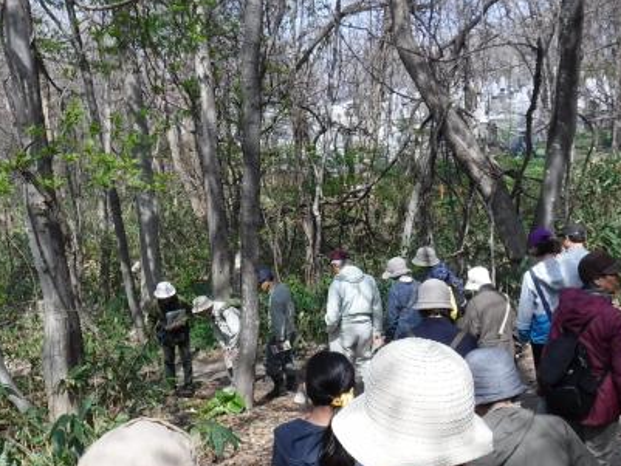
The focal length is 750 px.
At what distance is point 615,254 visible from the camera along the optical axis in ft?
33.0

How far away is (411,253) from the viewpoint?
11536 mm

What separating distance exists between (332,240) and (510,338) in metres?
9.79

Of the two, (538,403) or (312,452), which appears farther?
(538,403)

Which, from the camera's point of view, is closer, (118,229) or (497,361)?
(497,361)

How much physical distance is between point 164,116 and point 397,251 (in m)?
4.87

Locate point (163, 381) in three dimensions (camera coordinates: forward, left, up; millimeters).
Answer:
(9563, 1911, -1930)

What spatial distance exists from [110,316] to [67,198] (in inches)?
120

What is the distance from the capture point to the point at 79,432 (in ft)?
16.2

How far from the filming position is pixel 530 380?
8.07 metres

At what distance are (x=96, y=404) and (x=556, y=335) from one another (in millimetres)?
4754

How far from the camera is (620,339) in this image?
383 cm

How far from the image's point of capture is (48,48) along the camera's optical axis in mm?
9428

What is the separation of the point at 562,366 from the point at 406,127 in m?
9.77

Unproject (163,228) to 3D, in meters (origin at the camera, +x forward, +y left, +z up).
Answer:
(18.26, 3.64, 0.11)

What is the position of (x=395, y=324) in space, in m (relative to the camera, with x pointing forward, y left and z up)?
(7.69, -0.86, -0.93)

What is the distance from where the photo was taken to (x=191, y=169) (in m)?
17.5

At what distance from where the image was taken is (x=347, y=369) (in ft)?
9.17

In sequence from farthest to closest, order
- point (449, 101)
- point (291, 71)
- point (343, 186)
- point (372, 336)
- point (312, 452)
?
point (343, 186) → point (291, 71) → point (449, 101) → point (372, 336) → point (312, 452)

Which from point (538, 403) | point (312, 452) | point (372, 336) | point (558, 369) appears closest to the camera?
point (312, 452)

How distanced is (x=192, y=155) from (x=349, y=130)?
5.71m

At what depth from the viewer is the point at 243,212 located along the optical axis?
25.9ft

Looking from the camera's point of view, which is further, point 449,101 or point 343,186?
point 343,186
